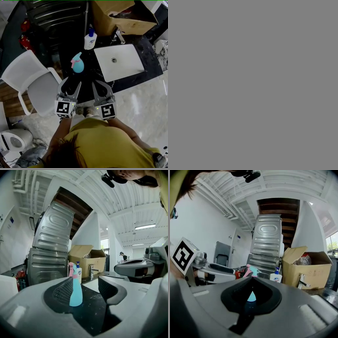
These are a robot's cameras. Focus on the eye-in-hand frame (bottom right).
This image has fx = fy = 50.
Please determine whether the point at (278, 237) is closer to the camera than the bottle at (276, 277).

no

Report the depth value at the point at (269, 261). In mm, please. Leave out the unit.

704

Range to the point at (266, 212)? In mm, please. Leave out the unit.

1265

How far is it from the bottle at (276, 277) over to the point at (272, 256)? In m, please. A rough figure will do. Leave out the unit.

0.40

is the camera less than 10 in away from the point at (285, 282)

no

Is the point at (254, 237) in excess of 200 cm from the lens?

no

